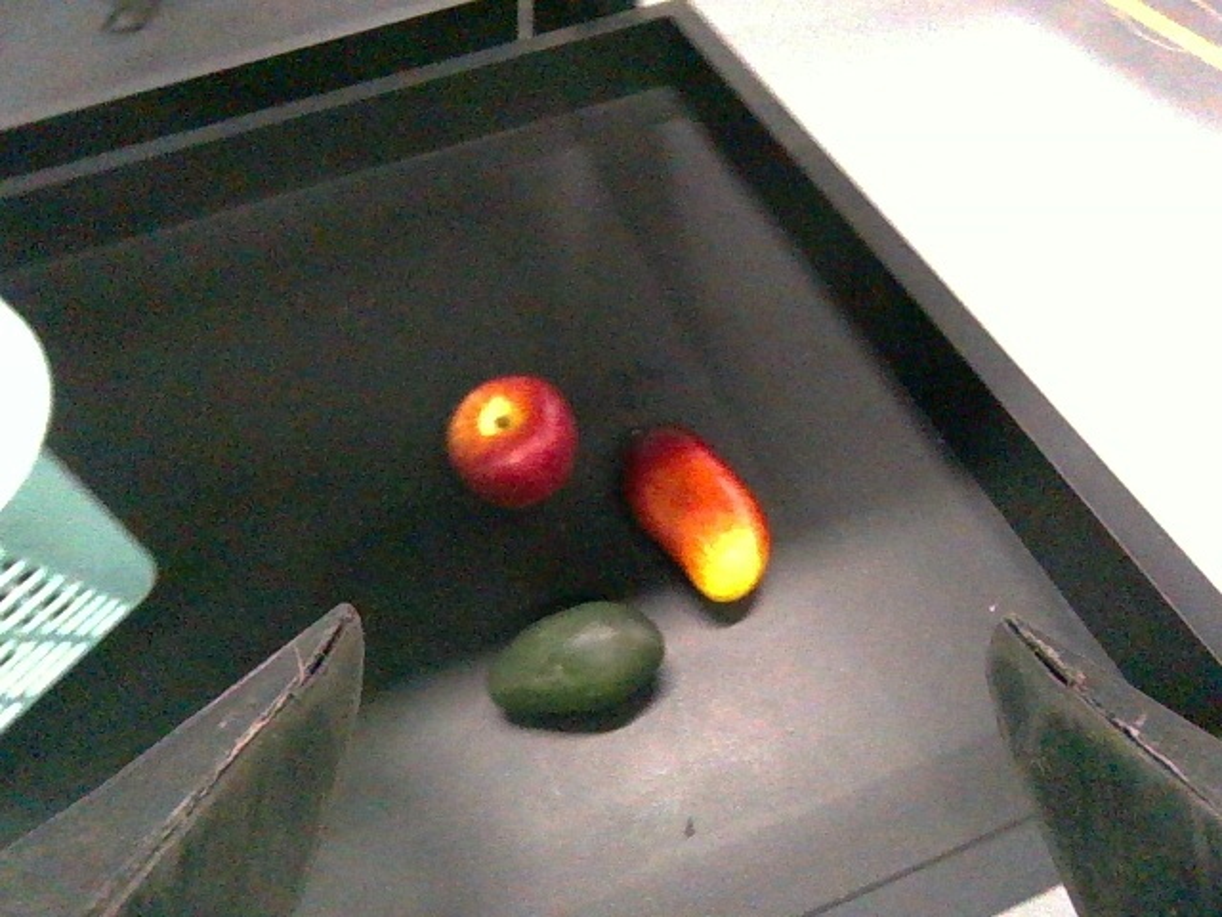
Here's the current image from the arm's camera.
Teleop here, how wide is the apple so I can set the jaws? 7.9 centimetres
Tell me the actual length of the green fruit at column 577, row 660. 8.9 centimetres
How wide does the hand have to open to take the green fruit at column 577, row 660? 5.2 centimetres
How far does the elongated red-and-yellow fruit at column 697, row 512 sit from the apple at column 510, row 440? 11.7 centimetres
